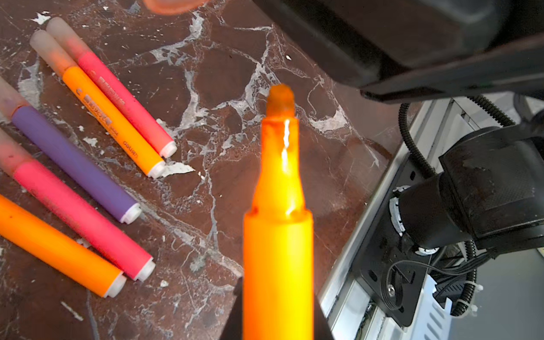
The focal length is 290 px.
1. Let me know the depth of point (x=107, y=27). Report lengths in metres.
roughly 0.254 metres
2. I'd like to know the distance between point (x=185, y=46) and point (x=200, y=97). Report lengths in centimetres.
roughly 5.8 centimetres
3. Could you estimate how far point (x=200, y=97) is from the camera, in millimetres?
roughly 272 millimetres
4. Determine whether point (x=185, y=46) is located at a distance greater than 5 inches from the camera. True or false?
true
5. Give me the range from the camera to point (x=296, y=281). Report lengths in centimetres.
roughly 5.9 centimetres
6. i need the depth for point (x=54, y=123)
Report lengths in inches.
roughly 8.2 inches
